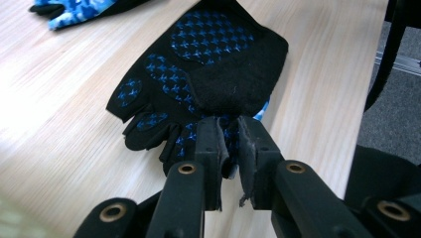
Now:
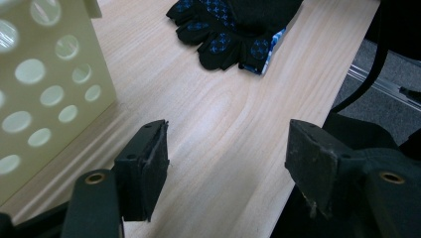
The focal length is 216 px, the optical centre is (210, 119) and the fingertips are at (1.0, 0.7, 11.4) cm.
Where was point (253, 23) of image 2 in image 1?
[223, 104]
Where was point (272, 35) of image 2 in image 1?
[252, 117]
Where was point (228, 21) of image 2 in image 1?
[194, 105]
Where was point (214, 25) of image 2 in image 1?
[176, 114]
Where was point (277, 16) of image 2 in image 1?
[256, 87]
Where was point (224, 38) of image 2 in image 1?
[194, 130]
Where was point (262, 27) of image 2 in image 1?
[236, 107]
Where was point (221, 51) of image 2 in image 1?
[193, 152]
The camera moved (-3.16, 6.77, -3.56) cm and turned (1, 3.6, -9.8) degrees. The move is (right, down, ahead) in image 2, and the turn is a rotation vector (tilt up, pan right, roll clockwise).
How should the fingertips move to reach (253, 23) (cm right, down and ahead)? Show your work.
Same point in image 1: (223, 104)
Lens distortion: small
Corrected for the turn = (223, 104) rotated by (-1, -3.6, 9.8) degrees = (212, 109)
Shift in y = 109 - 23 = 86 px
Pixels from centre = 109 - 119 = -10 px
Depth = (focal length · move down - pixels from centre · move ahead) / shift = (216 · 6.77 - (-10) · (-3.56)) / 86 = (1462.32 - 35.6) / 86 = 1426.72 / 86 = 16.6 cm
Right of the camera = (x - centre x) · depth / focal length = (253 - 210) · 16.6 / 216 = 3.3 cm
Down from the camera = (y - centre y) · depth / focal length = (23 - 119) · 16.6 / 216 = -7.4 cm
From the fingertips = (right, down, depth) - fingertips = (3.3, -7.4, 16.6) - (1.0, 0.7, 11.4) = (2.3, -8.1, 5.2) cm
Between the fingers? no
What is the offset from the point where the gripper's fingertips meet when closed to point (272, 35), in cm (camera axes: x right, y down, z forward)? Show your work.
Same point in image 1: (252, 117)
Lens distortion: small
Corrected for the turn = (252, 117) rotated by (-1, -3.6, 9.8) degrees = (238, 127)
Shift in y = 127 - 35 = 92 px
Pixels from centre = 127 - 119 = 8 px
Depth = (focal length · move down - pixels from centre · move ahead) / shift = (216 · 6.77 - 8 · (-3.56)) / 92 = (1462.32 - (-28.48)) / 92 = 1490.8 / 92 = 16.2 cm
Right of the camera = (x - centre x) · depth / focal length = (272 - 210) · 16.2 / 216 = 4.6 cm
Down from the camera = (y - centre y) · depth / focal length = (35 - 119) · 16.2 / 216 = -6.3 cm
From the fingertips = (right, down, depth) - fingertips = (4.6, -6.3, 16.2) - (1.0, 0.7, 11.4) = (3.6, -7.0, 4.8) cm
Between the fingers? no
